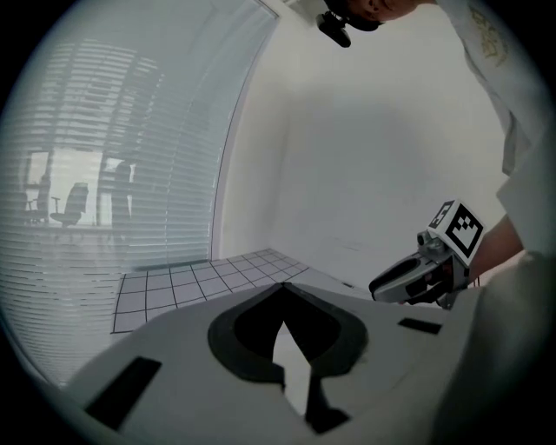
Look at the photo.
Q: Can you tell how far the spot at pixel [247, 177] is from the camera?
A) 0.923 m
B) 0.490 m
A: B)
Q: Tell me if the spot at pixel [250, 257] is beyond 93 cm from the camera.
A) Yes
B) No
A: B)
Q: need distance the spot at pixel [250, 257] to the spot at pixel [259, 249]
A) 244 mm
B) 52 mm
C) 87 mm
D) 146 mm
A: C)
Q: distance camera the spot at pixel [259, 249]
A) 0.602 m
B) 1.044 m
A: A)
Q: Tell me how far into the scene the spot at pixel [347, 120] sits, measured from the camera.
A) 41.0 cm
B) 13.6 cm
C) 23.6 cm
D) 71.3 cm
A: A)
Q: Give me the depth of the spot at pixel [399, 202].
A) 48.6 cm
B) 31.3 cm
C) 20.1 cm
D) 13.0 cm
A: B)
